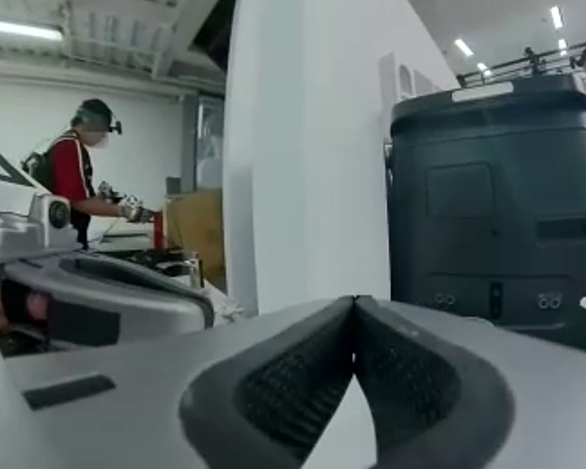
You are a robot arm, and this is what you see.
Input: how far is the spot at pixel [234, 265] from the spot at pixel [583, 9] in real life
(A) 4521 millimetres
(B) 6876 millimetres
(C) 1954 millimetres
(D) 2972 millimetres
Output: (B)
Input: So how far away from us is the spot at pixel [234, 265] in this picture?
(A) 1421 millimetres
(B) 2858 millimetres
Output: (A)
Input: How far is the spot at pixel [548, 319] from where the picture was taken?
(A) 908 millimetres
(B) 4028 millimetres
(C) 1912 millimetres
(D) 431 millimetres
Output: (D)
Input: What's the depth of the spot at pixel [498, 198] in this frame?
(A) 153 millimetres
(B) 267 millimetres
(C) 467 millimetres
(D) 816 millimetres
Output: (C)
